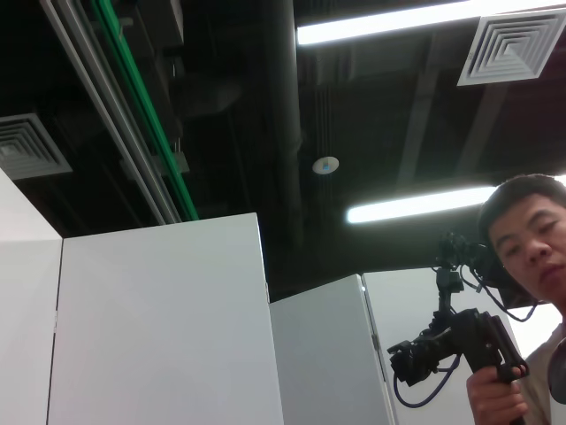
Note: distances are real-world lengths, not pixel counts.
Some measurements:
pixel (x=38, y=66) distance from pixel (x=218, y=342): 186.2 cm.
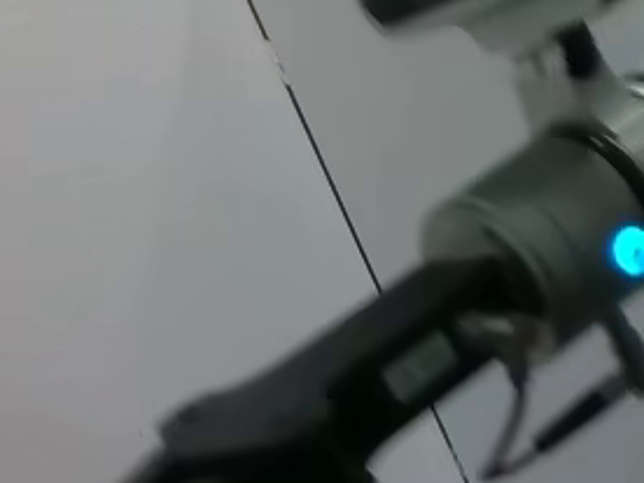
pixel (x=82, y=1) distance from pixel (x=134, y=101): 7.9 cm.
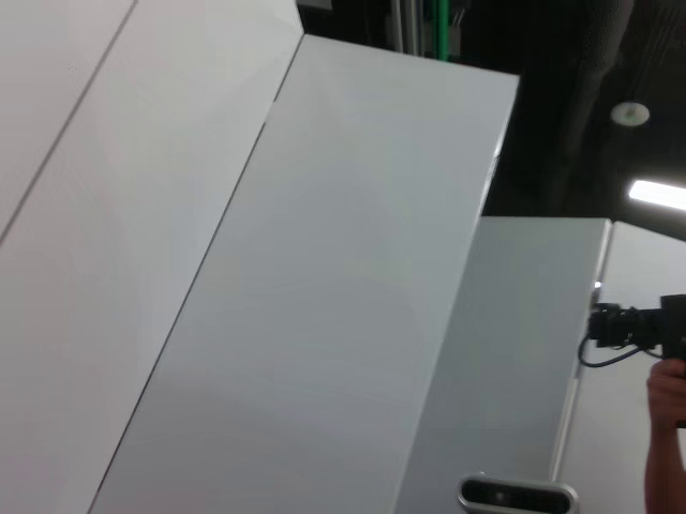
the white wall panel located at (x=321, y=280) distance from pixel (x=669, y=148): 379.1 cm.
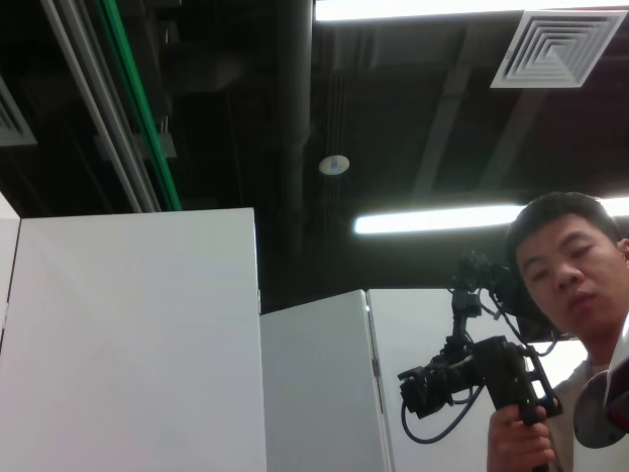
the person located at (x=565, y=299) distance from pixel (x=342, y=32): 218.3 cm.
